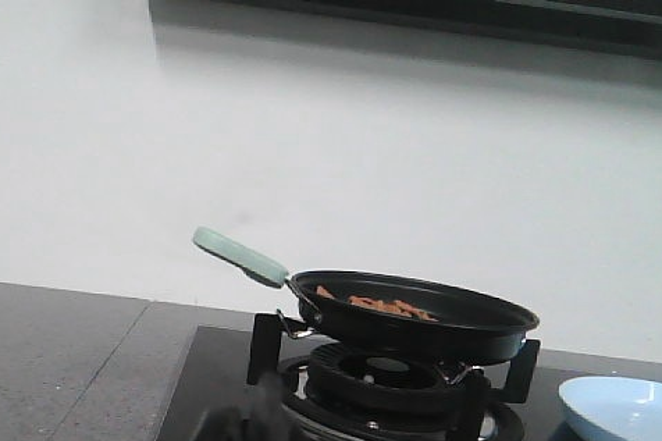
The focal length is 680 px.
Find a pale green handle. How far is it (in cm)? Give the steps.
Location: (264, 270)
Edges: (194, 235), (285, 280)
Size in pixels = √((285 − 194)² + (280 − 235)²) = 102 px
Physical size ≈ 6.3 cm
Depth = focal length × physical size ÷ size in pixels = 680 × 6.3 ÷ 102 = 42.0 cm
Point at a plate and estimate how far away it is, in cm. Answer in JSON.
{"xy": [641, 423], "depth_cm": 52.0}
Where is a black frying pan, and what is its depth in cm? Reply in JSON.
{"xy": [469, 313], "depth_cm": 51.5}
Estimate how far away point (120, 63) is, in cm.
70.0
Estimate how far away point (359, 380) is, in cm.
44.6
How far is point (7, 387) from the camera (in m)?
0.470
